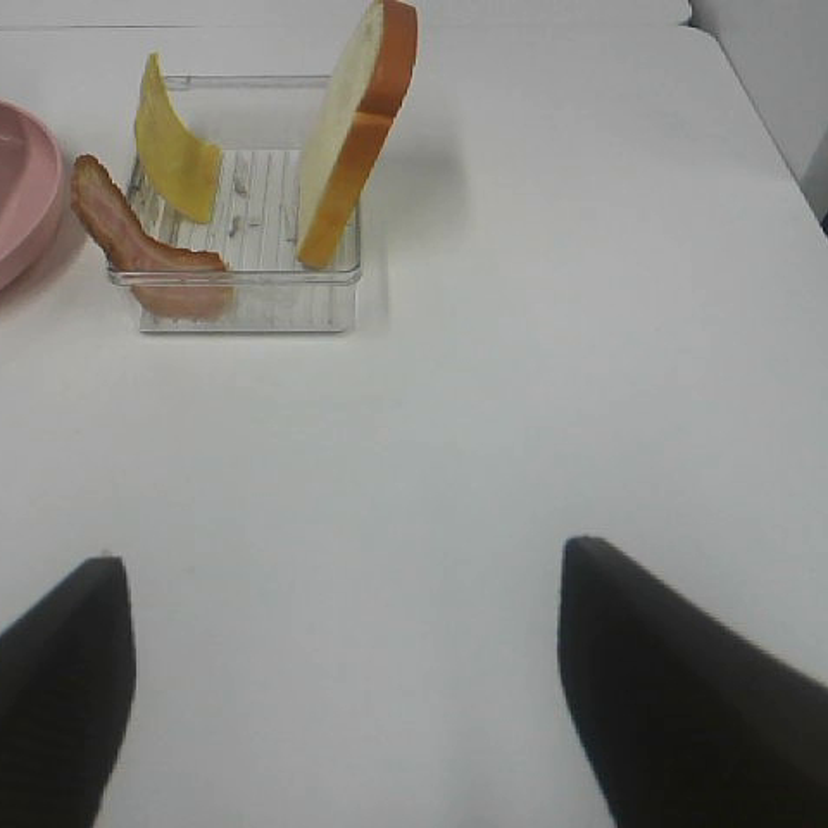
Question: in gripper frame, up/down to the slice at (x=373, y=73)? No need to be exact.
Answer: 6 cm up

Question: Before grasping the slice at (x=373, y=73), should you move the gripper right?
Answer: yes

